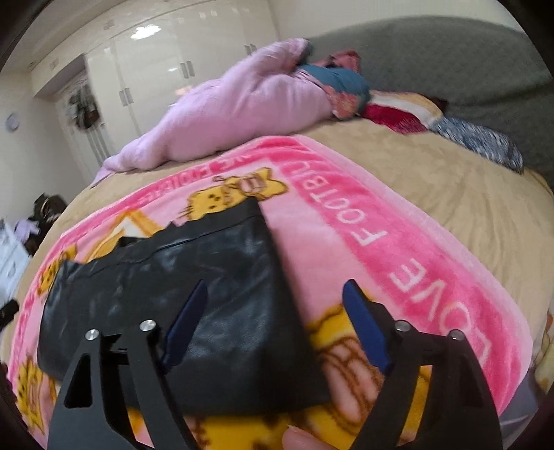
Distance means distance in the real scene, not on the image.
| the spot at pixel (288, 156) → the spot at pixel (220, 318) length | 0.431 m |
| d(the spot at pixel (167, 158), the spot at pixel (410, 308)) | 0.987 m |
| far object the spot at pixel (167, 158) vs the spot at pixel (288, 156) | the spot at pixel (167, 158) |
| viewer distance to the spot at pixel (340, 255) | 0.243 m |
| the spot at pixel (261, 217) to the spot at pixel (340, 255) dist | 0.105 m |
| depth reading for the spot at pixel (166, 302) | 0.182 m |
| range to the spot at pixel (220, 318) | 0.166 m |
